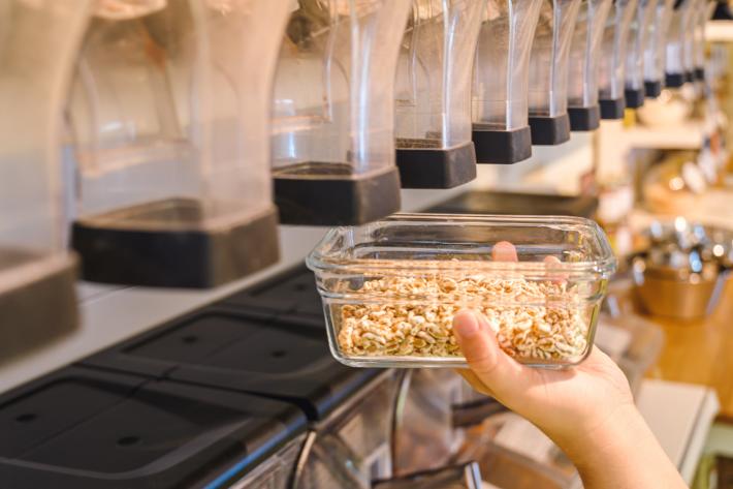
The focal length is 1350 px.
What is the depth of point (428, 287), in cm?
88.8
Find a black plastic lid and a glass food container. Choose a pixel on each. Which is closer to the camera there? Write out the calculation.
Black plastic lid: pixel (244, 358), depth ≈ 112.7 cm
Glass food container: pixel (457, 274), depth ≈ 88.5 cm
Depths: 88.5 < 112.7
Closer: glass food container
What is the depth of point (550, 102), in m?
0.957
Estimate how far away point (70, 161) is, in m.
0.625
